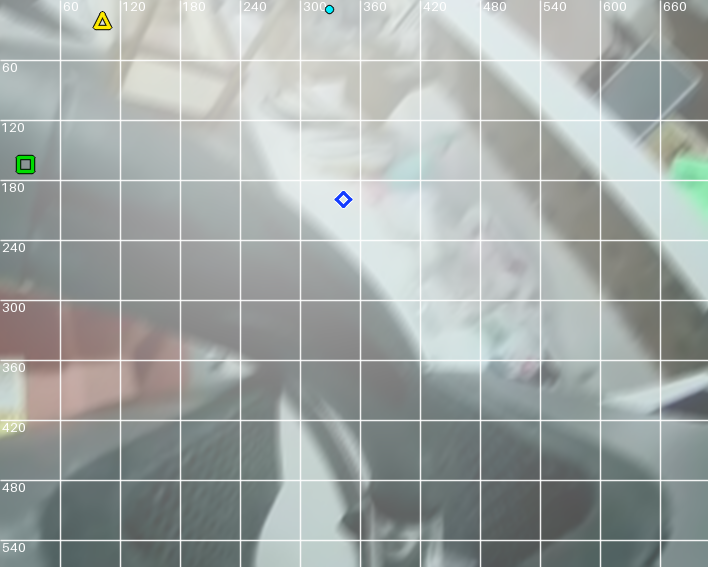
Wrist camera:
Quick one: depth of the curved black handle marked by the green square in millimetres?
I'd estimate 47 mm.
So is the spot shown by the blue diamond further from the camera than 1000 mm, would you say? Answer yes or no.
No
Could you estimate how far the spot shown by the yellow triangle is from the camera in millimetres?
Estimated at 687 mm.
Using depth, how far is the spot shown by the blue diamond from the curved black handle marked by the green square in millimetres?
It's about 720 mm.
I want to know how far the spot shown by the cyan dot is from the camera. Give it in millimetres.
Depth: 748 mm.
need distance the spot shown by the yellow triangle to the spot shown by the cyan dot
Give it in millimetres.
Roughly 527 mm.
